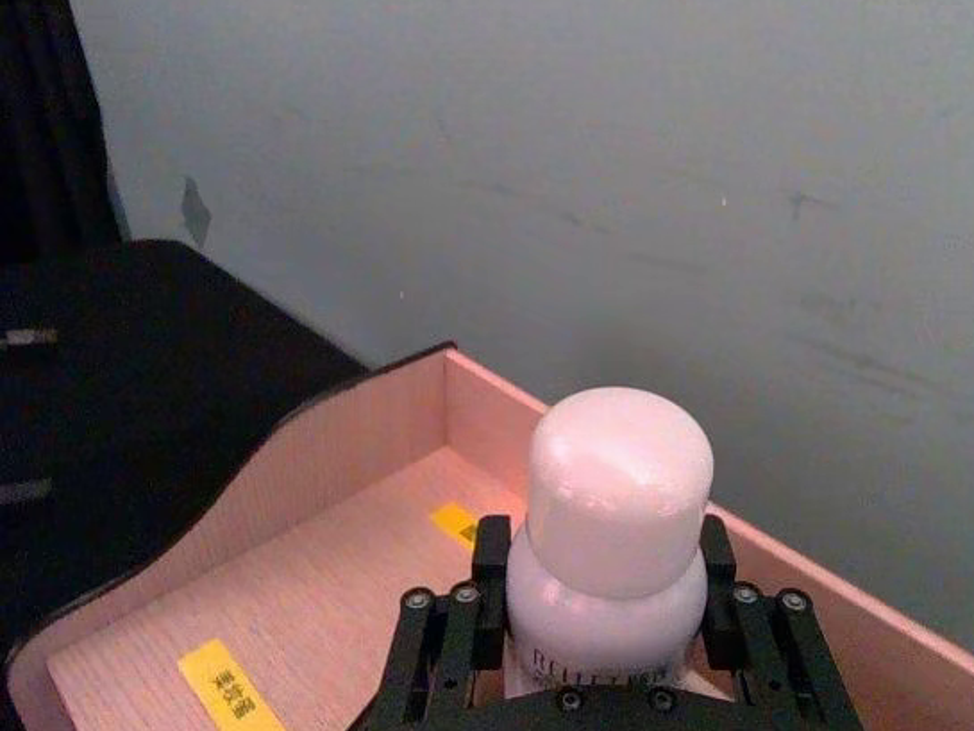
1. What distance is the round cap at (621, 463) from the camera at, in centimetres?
12.0 cm.
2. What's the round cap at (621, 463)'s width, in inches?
1.2 in.
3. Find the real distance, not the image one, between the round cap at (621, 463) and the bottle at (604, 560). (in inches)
0.7 in.
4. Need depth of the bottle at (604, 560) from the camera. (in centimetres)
12.2 cm.
